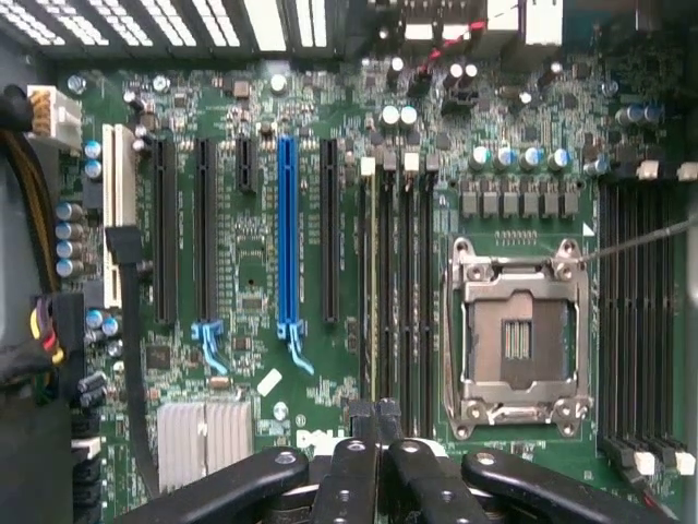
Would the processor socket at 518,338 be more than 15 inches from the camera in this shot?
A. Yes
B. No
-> B.
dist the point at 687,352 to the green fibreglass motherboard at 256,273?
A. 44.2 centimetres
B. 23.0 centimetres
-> B.
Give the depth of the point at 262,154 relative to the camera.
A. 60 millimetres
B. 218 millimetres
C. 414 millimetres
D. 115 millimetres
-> B.
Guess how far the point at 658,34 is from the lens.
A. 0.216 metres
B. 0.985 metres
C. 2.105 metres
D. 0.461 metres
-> A.
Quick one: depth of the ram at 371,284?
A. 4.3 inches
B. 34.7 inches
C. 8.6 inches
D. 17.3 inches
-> C.
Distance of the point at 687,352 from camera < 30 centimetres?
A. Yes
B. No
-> A.
